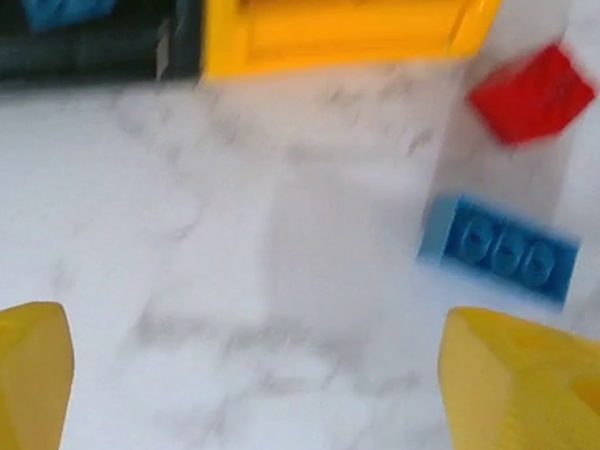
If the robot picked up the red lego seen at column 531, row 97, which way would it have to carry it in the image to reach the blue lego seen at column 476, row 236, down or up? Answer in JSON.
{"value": "down"}

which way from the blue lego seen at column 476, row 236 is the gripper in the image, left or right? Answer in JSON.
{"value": "left"}

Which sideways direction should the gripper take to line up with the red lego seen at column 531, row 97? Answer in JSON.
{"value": "right"}

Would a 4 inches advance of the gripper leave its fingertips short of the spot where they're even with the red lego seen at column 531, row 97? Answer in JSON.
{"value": true}

